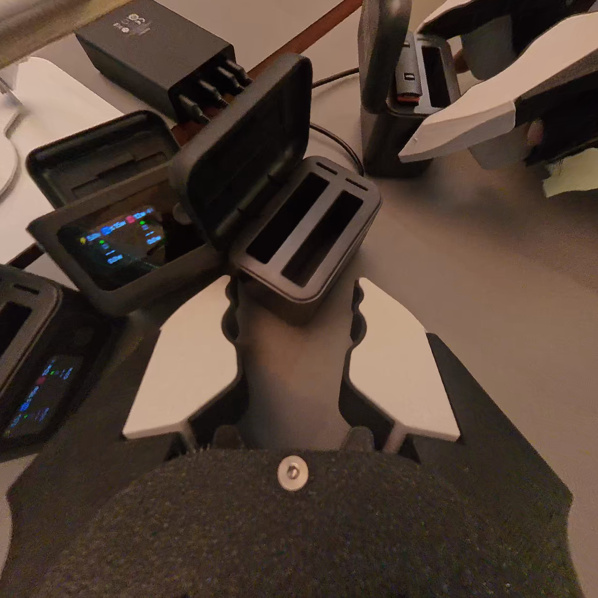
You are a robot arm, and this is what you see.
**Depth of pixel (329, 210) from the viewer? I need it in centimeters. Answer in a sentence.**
The camera sees pixel (329, 210) at a depth of 12.3 cm.

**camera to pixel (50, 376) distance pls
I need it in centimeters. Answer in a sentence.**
From where the picture was taken, pixel (50, 376) is about 11.0 cm away.

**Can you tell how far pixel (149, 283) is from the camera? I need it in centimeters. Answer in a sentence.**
From the viewpoint of this photo, pixel (149, 283) is 10.9 cm away.

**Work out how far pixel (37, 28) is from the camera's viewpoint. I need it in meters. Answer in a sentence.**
The estimated depth of pixel (37, 28) from the camera is 0.087 m.

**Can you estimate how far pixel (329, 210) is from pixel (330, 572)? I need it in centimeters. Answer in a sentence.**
Between pixel (330, 572) and pixel (329, 210), the distance is 11.9 cm.

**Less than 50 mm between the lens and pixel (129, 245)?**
no

